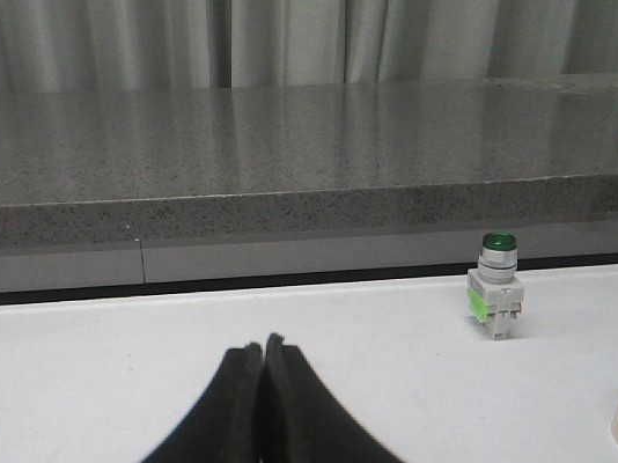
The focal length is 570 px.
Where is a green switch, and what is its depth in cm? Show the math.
Pixel: (495, 286)
Opposite edges: (495, 232), (495, 338)
Size in pixels = 338 - 232 = 106 px
True size ≈ 8.4 cm
Depth = focal length · true size / size in pixels = 570 · 8.4 / 106 = 45.2 cm
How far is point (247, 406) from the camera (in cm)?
9.6
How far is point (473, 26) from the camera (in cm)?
109.9
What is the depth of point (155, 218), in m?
0.50
